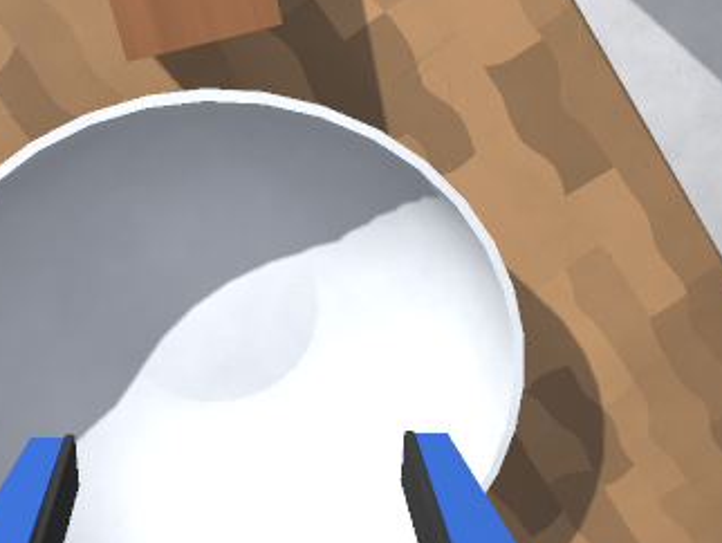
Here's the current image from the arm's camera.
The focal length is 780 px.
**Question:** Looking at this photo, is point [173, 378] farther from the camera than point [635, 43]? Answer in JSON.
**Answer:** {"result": false}

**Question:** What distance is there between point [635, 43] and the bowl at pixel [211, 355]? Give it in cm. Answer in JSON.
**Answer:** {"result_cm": 112.4}

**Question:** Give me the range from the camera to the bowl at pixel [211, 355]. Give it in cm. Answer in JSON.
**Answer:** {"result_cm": 29.3}

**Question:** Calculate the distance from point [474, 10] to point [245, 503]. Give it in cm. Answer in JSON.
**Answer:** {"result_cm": 19.7}

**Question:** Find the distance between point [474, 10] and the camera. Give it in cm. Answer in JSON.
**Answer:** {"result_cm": 26.2}

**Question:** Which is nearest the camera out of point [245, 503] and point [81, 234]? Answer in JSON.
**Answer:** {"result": "point [81, 234]"}

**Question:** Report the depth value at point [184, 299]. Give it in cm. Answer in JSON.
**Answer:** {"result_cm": 28.2}

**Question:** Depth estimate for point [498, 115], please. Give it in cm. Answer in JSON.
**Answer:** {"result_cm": 27.9}

